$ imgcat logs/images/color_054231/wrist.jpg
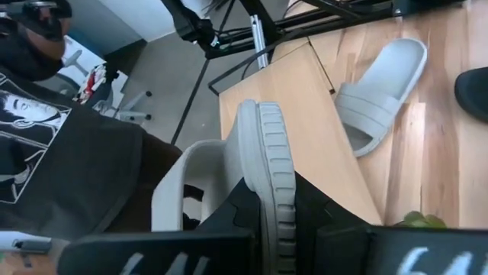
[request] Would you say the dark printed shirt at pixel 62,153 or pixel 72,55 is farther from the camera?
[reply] Pixel 72,55
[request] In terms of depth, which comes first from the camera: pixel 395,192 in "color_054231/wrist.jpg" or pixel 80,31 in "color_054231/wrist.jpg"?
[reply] Pixel 395,192 in "color_054231/wrist.jpg"
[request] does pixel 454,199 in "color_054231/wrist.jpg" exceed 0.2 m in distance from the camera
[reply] Yes
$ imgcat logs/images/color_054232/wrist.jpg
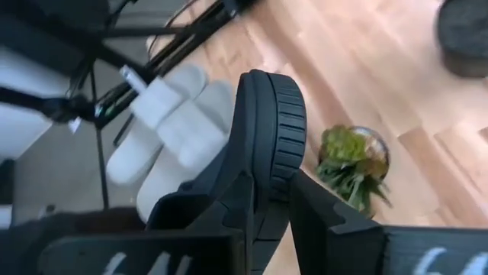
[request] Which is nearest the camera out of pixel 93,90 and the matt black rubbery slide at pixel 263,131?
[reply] The matt black rubbery slide at pixel 263,131
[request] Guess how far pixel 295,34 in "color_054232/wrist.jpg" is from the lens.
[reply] Roughly 0.57 m
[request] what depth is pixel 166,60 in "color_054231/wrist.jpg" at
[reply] Roughly 3.20 m
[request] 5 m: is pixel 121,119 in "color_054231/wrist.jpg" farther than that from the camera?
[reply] No
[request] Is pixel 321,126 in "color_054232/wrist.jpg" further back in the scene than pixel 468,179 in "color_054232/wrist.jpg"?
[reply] Yes
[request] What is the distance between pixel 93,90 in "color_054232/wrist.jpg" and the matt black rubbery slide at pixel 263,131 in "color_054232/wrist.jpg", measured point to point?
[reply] Roughly 3.16 m
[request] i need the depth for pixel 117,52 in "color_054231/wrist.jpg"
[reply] Roughly 3.87 m
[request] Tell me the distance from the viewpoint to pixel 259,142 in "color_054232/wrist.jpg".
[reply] Roughly 0.10 m
